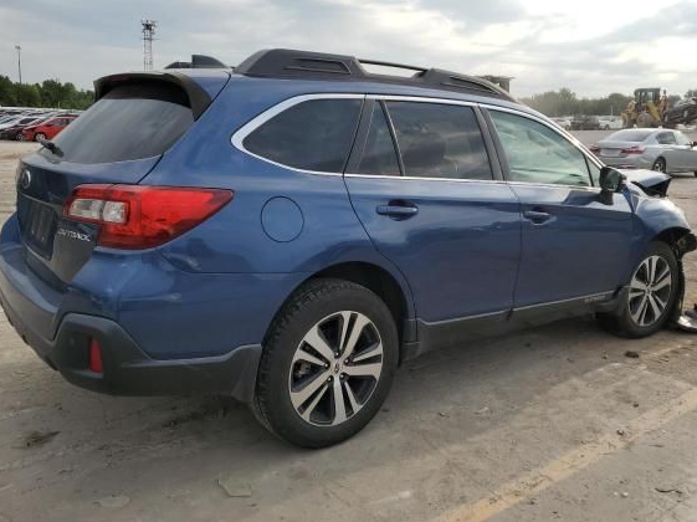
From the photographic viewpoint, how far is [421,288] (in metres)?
3.44

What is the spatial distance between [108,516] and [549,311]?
111 inches

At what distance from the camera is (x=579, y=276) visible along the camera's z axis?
4.35 m

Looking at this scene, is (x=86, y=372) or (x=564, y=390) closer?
(x=86, y=372)

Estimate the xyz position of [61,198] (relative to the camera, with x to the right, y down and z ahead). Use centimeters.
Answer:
(-128, -28, 296)

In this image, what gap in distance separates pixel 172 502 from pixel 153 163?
144cm

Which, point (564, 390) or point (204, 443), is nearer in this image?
point (204, 443)

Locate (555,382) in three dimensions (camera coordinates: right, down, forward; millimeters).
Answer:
(1324, 772, 4188)

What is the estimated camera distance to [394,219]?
10.8 ft

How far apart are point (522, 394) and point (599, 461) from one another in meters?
0.81

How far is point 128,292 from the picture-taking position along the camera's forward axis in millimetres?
2579

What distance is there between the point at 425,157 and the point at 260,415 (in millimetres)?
1606

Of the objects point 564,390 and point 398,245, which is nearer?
point 398,245

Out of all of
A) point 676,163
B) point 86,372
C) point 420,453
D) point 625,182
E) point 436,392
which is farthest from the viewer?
point 676,163

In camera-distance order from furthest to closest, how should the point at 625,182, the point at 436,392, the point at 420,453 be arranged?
the point at 625,182 > the point at 436,392 > the point at 420,453

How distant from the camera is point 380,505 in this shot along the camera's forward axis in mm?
2833

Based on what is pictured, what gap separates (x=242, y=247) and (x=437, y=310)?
4.17 ft

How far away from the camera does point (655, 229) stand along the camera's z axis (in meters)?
4.81

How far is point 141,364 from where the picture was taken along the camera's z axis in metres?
2.66

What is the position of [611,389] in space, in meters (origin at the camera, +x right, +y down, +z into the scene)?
(1.64, 0.80, 4.07)

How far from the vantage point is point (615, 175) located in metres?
4.39

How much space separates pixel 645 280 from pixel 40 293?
161 inches

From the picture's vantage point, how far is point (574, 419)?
12.0 feet
